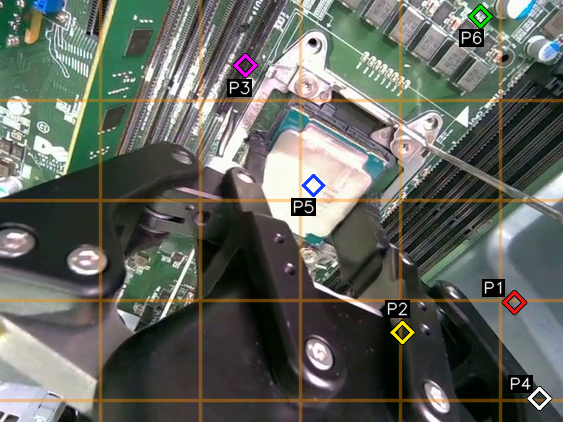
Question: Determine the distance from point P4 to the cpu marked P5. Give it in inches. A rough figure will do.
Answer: 4 inches

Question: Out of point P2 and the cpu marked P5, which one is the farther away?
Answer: The cpu marked P5

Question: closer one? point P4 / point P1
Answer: Point P4

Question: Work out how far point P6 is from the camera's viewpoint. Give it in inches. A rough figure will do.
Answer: 5 inches

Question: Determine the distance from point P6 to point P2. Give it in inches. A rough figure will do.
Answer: 4 inches

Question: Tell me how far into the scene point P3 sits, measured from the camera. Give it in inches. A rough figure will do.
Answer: 5 inches

